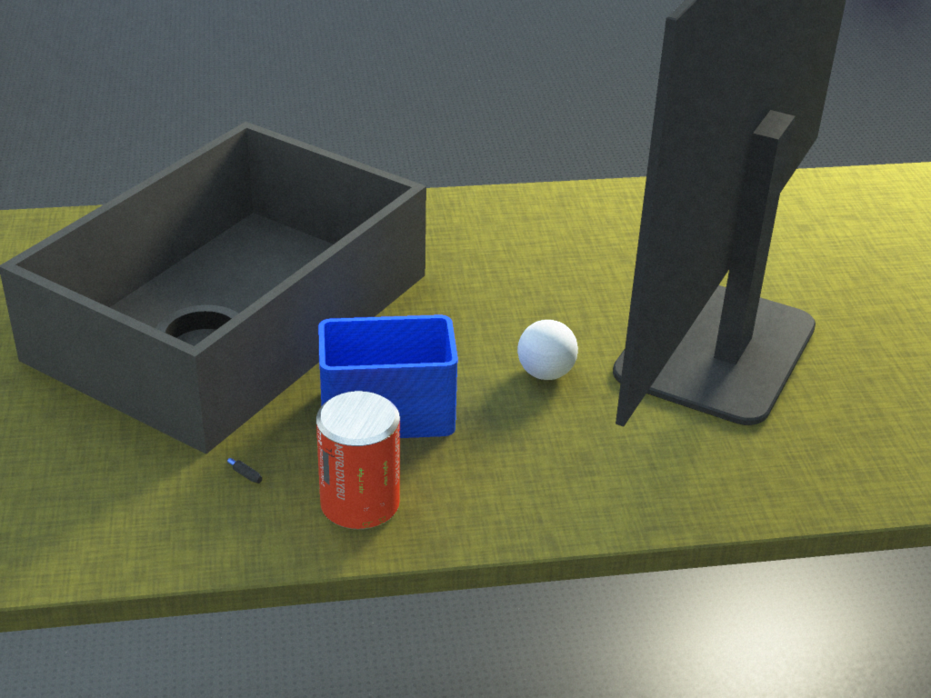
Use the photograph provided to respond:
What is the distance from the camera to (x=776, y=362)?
4.773 ft

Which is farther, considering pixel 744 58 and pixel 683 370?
pixel 683 370

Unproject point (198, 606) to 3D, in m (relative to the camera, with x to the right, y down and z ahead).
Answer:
(-0.234, 0.226, 1.195)

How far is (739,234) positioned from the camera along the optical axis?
4.464 ft

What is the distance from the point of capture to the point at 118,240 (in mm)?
1485

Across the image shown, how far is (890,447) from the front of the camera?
1364mm

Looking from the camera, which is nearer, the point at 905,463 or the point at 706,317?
the point at 905,463

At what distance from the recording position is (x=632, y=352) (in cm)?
114.3

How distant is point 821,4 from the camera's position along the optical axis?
1.408 metres

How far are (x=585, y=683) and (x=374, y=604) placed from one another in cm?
33.2

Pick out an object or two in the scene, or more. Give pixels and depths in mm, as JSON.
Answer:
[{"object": "can", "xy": [358, 459], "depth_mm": 1193}, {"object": "plug", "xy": [245, 471], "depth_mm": 1294}]

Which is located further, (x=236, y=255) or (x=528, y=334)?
(x=236, y=255)

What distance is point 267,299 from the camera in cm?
133.0

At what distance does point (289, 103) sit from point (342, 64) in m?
0.247

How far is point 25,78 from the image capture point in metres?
3.325

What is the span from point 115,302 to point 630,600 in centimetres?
91.8

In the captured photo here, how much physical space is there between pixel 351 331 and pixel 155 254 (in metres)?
0.313

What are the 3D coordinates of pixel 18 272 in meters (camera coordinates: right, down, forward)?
(-0.445, -0.076, 1.355)
